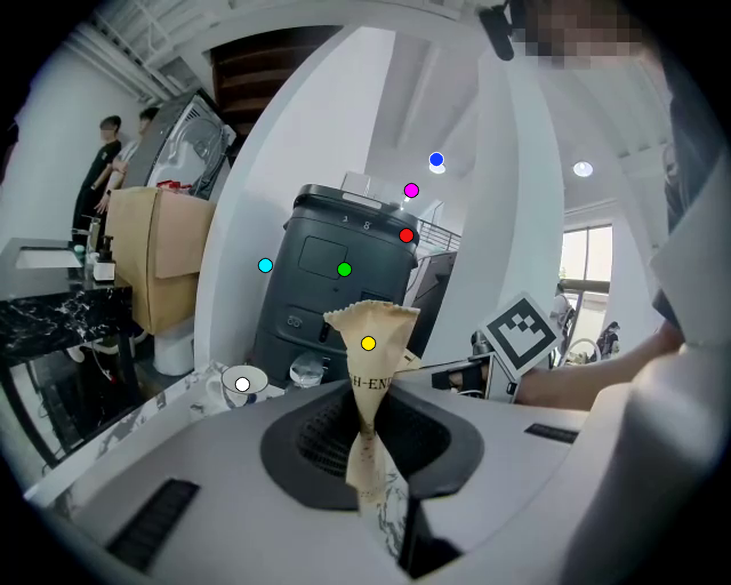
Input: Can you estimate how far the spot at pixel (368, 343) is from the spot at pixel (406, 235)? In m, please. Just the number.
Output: 0.608
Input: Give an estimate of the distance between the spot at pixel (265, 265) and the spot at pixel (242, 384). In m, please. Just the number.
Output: 0.717
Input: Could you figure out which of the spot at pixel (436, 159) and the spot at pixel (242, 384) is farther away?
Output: spot at pixel (436, 159)
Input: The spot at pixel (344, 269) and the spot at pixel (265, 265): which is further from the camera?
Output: spot at pixel (265, 265)
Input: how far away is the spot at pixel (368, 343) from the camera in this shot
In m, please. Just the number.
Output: 0.088
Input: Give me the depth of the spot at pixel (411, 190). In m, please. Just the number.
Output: 4.949
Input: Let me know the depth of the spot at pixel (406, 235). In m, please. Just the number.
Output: 0.623
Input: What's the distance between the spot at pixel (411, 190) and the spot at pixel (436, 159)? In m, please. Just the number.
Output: 1.266
